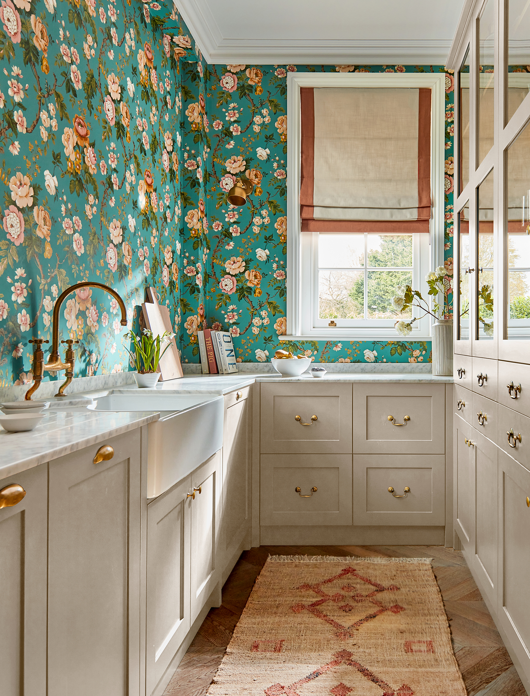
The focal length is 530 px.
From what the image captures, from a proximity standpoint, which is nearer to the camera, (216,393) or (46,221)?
(46,221)

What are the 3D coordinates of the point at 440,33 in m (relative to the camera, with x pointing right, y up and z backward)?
(0.98, 1.76, -2.93)

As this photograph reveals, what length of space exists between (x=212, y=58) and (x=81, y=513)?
2.96 meters

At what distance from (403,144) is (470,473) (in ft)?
6.55

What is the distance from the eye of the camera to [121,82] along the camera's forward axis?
7.27 feet

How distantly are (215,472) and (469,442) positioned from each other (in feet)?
3.44

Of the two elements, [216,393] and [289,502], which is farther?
[289,502]

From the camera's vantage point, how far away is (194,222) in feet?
10.1

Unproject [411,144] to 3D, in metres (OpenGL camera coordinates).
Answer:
(0.88, 1.21, -3.14)

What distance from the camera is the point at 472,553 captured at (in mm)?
2094

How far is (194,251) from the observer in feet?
10.1

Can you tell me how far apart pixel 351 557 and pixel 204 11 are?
285 cm

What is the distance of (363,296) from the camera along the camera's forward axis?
323 cm

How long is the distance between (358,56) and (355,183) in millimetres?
733

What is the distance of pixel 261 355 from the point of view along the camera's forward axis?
3195 mm

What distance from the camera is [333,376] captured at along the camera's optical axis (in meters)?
2.73

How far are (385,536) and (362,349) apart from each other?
1063mm

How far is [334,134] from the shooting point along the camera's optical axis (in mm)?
3168

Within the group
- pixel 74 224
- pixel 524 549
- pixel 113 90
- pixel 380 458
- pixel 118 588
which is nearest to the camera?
pixel 118 588

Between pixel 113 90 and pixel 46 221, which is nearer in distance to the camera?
pixel 46 221

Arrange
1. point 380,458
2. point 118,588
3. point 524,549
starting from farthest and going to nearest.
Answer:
point 380,458
point 524,549
point 118,588

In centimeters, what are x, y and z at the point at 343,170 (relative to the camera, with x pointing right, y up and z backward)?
(47, 106, -316)

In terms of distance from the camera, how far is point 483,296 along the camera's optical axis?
1.95 metres
